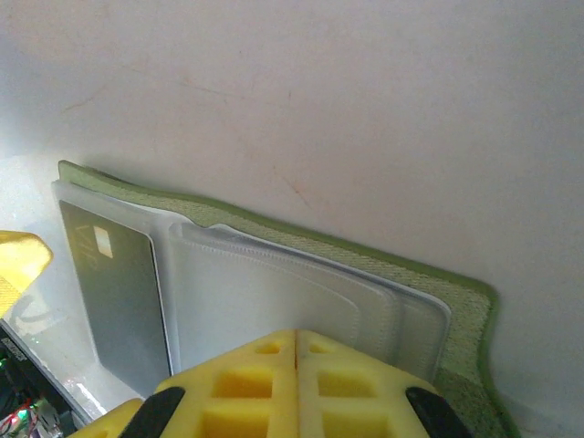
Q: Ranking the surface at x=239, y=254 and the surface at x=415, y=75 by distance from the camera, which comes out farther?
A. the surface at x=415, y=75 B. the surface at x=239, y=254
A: B
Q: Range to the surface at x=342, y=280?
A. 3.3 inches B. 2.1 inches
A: A
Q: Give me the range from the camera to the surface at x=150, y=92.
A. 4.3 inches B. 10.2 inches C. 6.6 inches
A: A
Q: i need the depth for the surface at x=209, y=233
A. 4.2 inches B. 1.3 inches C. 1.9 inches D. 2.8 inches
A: A
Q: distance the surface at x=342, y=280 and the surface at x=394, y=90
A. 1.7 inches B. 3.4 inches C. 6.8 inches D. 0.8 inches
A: A
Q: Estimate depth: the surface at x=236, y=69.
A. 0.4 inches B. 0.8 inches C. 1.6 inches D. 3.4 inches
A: D
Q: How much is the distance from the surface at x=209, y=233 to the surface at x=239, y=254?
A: 0.5 inches
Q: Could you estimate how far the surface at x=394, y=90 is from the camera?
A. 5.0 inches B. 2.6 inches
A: B
